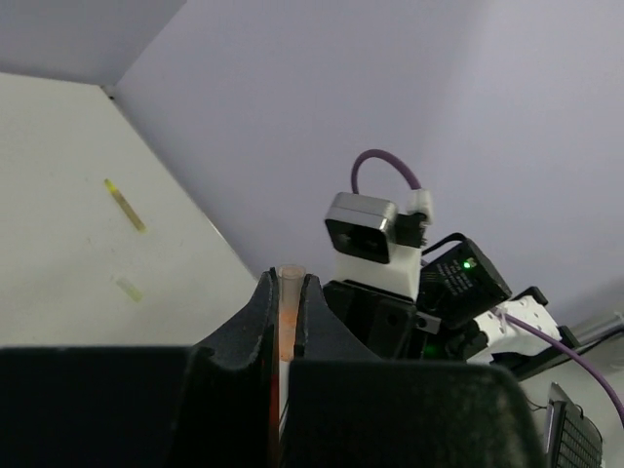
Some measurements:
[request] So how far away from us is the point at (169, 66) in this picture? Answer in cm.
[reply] 80 cm, roughly.
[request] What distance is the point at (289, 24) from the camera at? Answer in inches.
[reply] I'd say 29 in.
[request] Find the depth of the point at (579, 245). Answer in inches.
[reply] Looks like 29 in.
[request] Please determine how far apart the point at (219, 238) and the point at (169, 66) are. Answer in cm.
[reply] About 38 cm, straight-line.
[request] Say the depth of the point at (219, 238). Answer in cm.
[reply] Close to 80 cm.
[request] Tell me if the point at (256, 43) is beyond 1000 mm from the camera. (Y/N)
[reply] N
